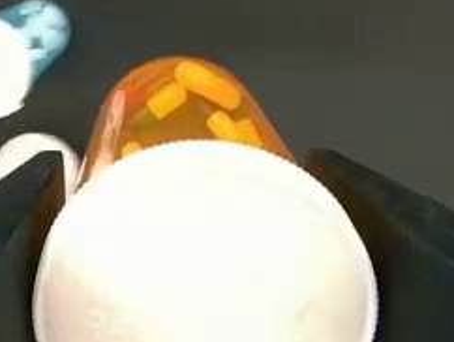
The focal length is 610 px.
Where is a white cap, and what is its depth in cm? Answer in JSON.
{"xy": [205, 305], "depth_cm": 7.7}
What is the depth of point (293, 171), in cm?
7.4
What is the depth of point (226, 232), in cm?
7.5
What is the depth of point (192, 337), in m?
0.077
